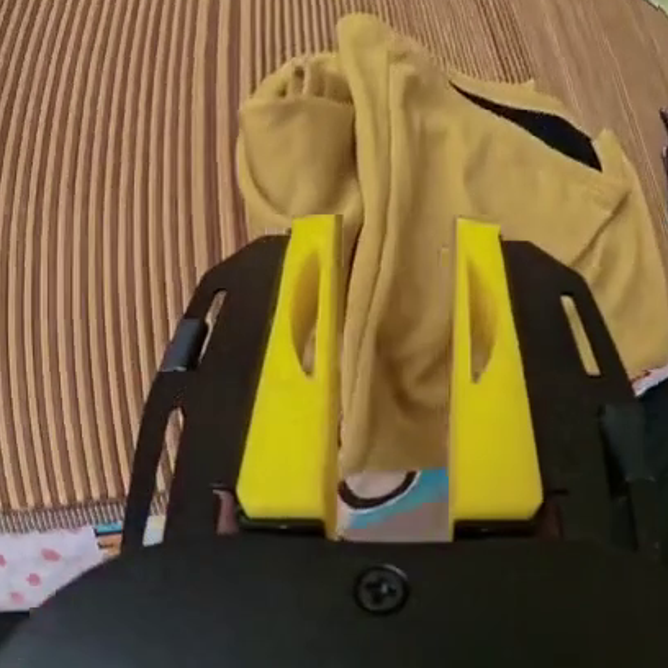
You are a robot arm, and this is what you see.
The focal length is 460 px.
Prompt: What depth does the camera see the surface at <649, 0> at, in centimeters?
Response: 93.5 cm

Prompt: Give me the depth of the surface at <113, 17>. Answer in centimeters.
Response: 26.2 cm

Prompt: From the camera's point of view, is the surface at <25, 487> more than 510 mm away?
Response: no

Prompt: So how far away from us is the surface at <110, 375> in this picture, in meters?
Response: 0.248 m

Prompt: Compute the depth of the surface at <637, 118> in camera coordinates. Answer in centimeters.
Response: 69.9 cm

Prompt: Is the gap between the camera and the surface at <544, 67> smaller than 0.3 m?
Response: no

